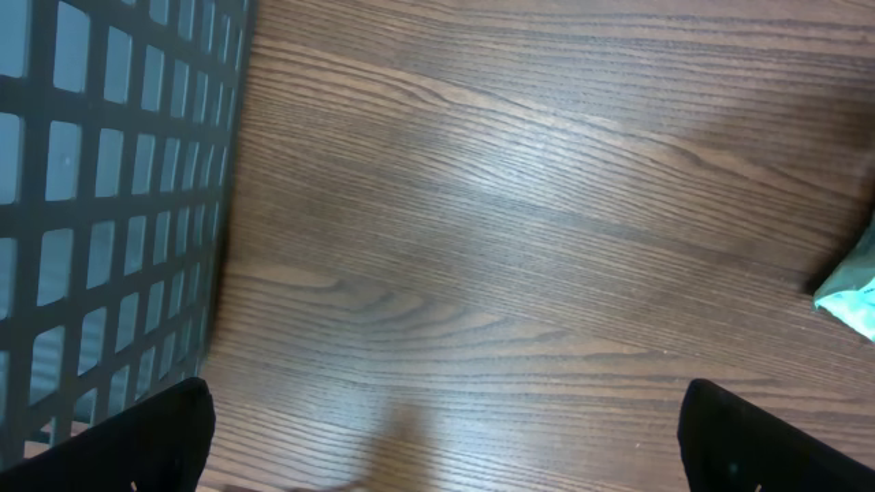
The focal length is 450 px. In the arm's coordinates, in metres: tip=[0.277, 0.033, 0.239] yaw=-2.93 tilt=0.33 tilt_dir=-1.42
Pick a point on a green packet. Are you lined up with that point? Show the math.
Green packet: at (845, 293)
Spot straight below the gripper: (431, 249)
Gap right in the image ≈ 0.314 m
Gap up in the image ≈ -0.025 m
Image right, in the arm's axes = (cos(yaw), sin(yaw)) = (cos(-2.93), sin(-2.93)) = (-0.978, -0.210)
Image up, in the arm's axes = (-sin(yaw), cos(yaw)) = (0.210, -0.978)
Move = gap right · image right + gap up · image up = 0.314 · (-0.978, -0.210) + (-0.025) · (0.210, -0.978) = (-0.312, -0.041) m
Target = tip + move = (0.277, 0.033) + (-0.312, -0.041) = (-0.035, -0.008) m
Length of the move = √((-0.312)² + (-0.041)²) = 0.315 m
Lined up (within 0.02 m)? 0.315 ≥ 0.02, so no
